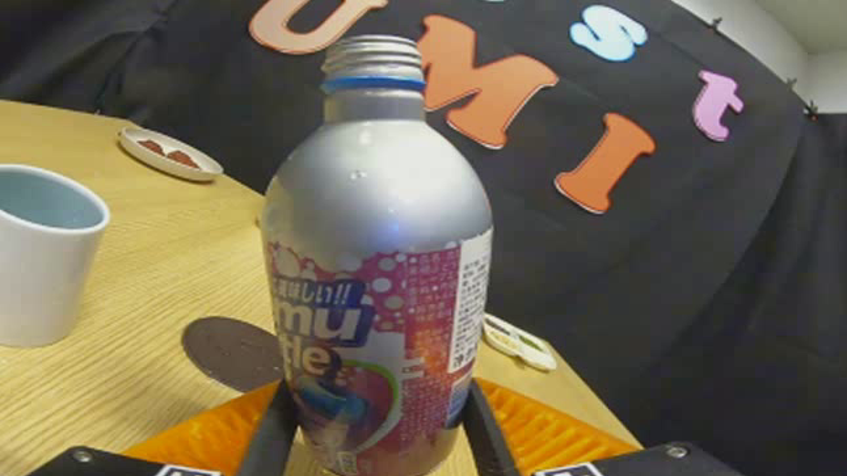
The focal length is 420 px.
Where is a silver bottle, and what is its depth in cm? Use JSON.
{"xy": [376, 272], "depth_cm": 9.9}
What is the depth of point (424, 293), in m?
0.10
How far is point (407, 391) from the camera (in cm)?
11.1
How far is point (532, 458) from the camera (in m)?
0.09
